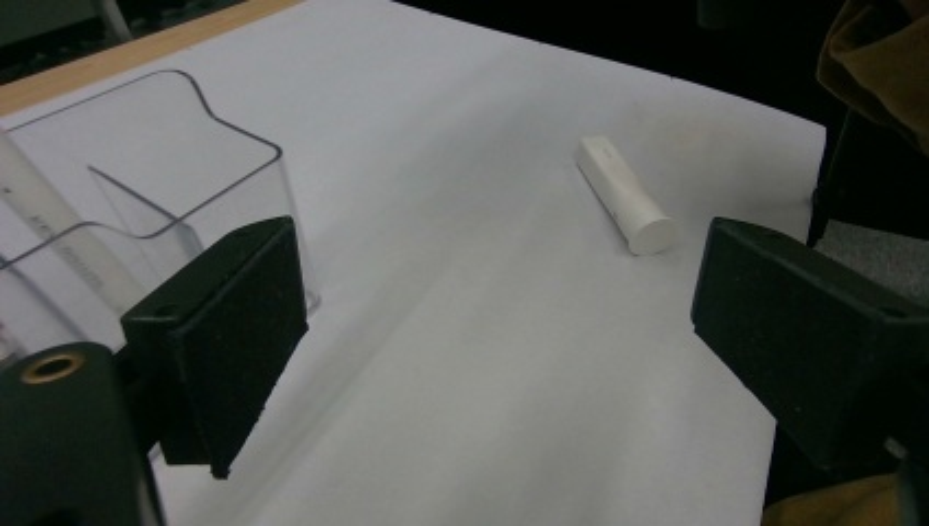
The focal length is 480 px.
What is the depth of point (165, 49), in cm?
45.6
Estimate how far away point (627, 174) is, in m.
0.28
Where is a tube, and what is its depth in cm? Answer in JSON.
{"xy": [629, 196], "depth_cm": 26.2}
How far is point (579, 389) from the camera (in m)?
0.21
